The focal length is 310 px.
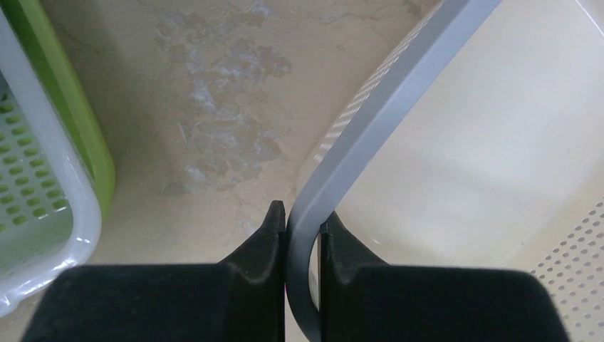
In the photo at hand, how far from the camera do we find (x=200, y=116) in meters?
0.287

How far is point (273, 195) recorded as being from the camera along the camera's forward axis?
304 mm

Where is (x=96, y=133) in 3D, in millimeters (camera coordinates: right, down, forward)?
(-151, -30, 218)

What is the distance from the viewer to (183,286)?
3.3cm

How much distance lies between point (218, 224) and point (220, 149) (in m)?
0.071

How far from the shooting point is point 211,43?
28.7 centimetres

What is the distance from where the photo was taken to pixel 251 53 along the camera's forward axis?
0.967 ft

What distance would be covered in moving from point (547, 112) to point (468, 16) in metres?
0.231

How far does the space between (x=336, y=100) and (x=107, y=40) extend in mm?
216

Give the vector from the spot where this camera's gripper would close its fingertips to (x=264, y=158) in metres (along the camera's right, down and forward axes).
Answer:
(-0.041, -0.032, 0.152)

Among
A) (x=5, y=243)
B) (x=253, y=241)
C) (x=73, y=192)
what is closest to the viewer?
(x=253, y=241)

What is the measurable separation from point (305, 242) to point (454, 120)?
18.7 cm

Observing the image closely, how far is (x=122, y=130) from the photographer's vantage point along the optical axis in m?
0.273

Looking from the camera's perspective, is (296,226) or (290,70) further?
(290,70)

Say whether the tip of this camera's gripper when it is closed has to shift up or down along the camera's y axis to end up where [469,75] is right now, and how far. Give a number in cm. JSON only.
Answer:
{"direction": "up", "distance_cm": 9.0}

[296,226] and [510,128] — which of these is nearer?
[296,226]

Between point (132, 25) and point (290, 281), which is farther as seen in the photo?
point (132, 25)

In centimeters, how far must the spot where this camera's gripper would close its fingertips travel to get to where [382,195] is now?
11.4

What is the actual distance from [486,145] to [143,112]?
0.298 metres

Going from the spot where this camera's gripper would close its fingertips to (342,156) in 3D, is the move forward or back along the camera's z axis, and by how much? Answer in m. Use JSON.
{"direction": "back", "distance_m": 0.054}

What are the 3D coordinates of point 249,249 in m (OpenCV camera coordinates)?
(-0.017, 0.021, 0.088)

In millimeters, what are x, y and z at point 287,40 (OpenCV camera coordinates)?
(-20, -133, 302)

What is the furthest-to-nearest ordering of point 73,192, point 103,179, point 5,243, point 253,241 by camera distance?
point 5,243
point 103,179
point 73,192
point 253,241

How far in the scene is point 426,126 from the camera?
0.778 ft

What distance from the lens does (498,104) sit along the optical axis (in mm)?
239

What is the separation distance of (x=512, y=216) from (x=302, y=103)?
8.91 inches

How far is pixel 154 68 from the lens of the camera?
27.7 cm
